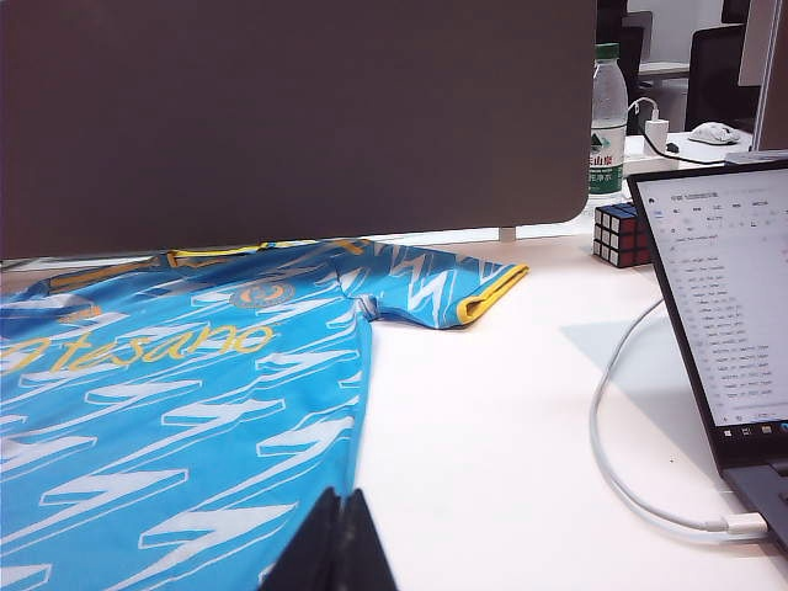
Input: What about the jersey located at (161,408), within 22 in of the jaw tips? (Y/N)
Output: Y.
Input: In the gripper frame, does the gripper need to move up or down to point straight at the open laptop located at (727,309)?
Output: It's down in the gripper's frame.
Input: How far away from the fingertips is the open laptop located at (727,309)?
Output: Estimated at 34.6 cm.
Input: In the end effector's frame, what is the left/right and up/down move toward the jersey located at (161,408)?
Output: Go 18.9 cm left and 23.2 cm down.
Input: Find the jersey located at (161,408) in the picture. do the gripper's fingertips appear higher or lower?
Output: The gripper's fingertips are lower in the picture.
